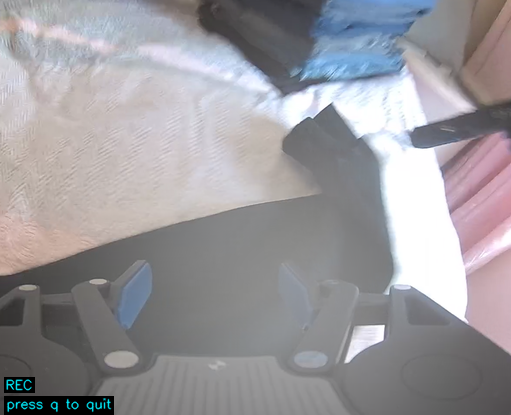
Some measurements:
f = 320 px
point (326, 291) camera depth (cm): 10
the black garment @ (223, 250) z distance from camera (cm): 23
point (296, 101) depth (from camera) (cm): 37
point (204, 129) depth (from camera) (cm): 29
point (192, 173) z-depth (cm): 26
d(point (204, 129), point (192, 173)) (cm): 5
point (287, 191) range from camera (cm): 29
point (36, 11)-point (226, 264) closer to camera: point (226, 264)
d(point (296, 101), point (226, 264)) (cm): 23
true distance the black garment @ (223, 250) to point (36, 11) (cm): 44
